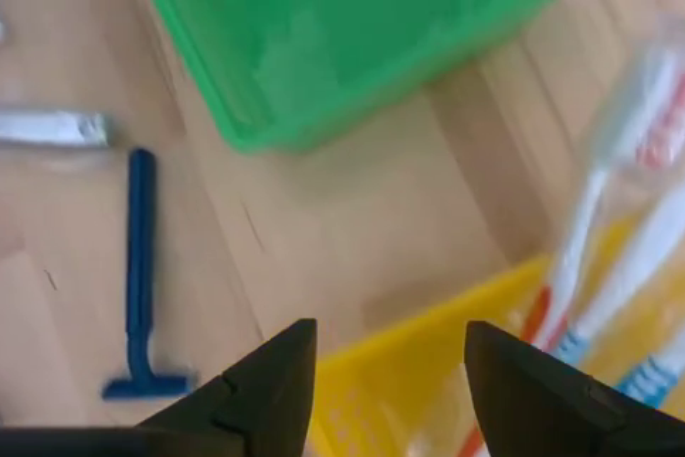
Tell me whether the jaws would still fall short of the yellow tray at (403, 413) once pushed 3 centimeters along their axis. Yep.
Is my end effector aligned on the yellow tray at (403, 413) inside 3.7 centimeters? Nope.
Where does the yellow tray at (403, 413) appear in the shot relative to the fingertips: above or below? Below.
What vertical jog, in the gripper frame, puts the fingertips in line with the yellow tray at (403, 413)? Down: 7.0 centimeters.
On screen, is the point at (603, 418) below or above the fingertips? Below.
